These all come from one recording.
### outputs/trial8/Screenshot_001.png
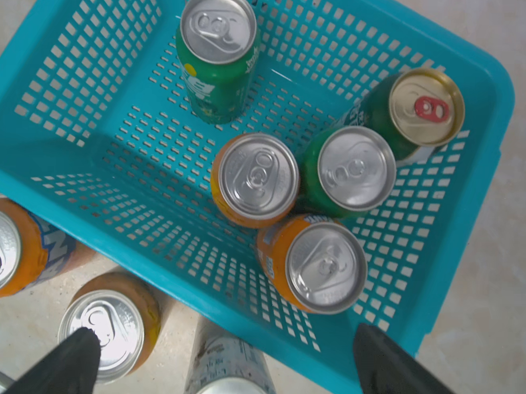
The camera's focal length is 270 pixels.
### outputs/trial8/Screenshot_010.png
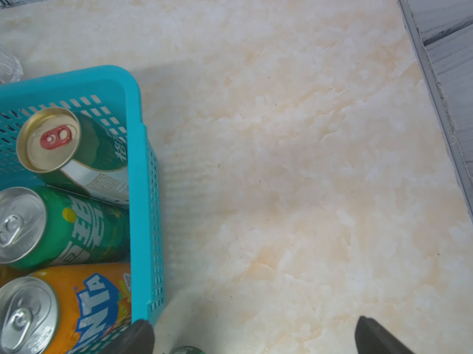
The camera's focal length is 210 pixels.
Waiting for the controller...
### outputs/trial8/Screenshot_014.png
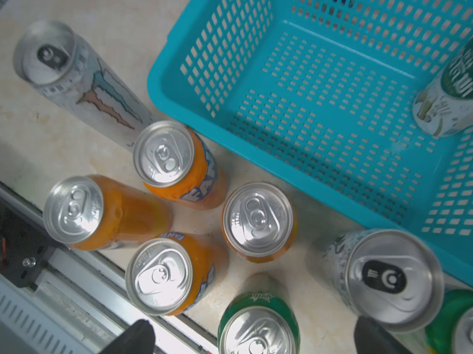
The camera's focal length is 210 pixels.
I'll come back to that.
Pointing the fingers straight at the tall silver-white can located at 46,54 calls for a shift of 16.7 cm left and 10.9 cm up.
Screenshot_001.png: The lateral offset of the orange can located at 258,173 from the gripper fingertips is 1.9 cm right.
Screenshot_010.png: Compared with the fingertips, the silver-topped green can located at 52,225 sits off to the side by 15.6 cm left.
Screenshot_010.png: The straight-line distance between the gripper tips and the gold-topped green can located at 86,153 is 18.1 cm.
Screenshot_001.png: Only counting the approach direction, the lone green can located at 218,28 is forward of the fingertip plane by 15.1 cm.
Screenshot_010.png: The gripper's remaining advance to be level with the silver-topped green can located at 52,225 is 7.4 cm.
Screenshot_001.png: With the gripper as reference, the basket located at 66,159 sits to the left.
